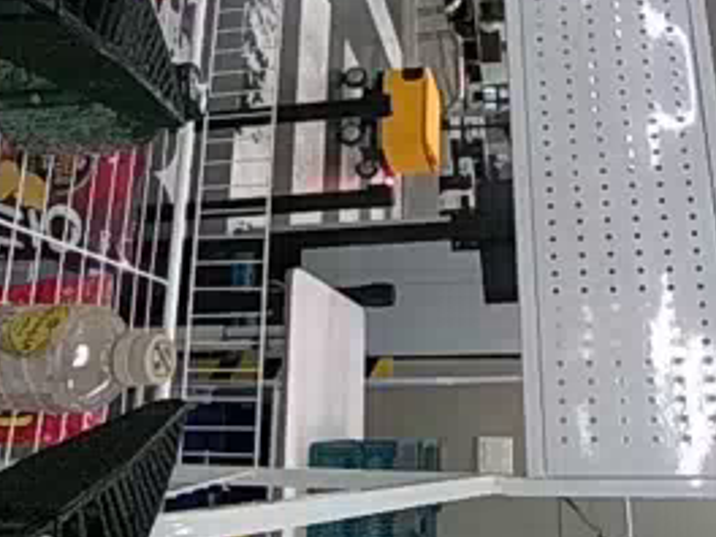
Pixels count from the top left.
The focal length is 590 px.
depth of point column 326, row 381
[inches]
56.6

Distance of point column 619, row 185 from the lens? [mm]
506

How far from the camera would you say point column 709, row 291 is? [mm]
463

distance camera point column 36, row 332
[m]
0.305

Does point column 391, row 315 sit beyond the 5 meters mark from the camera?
No.

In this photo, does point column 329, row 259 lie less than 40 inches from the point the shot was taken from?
No.

